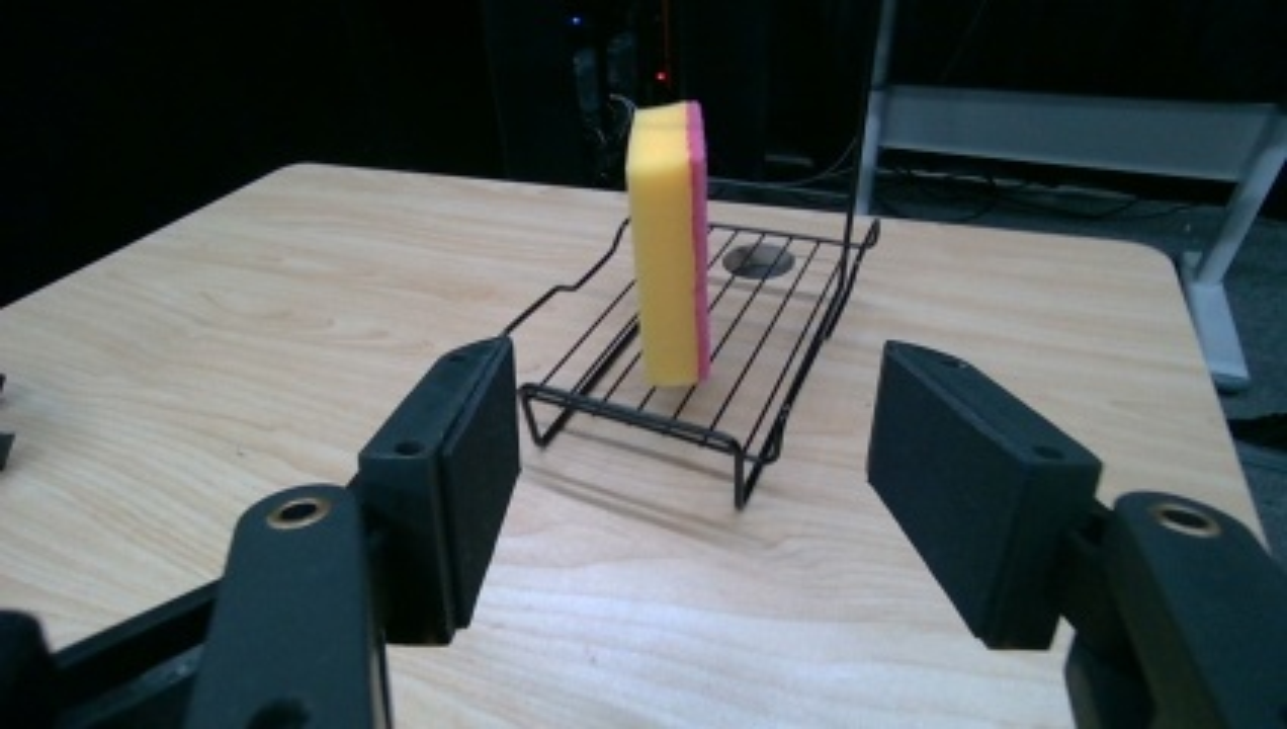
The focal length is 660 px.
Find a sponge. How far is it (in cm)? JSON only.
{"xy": [669, 144], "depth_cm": 25.7}
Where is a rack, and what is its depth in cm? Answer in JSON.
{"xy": [778, 274], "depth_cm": 44.1}
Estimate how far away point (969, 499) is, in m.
0.079
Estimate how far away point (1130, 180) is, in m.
1.446
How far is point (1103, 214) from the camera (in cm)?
172.7
